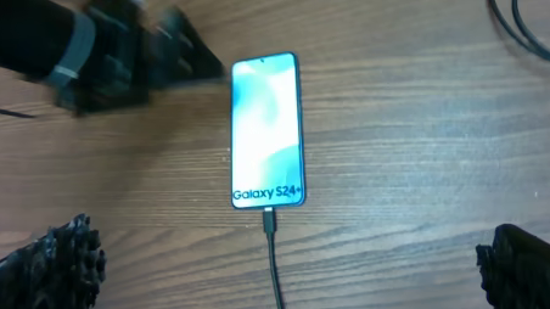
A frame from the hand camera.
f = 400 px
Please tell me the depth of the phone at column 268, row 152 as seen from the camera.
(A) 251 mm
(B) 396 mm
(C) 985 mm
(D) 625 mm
(B) 396 mm
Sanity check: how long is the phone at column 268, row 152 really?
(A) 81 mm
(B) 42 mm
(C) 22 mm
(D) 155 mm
(D) 155 mm
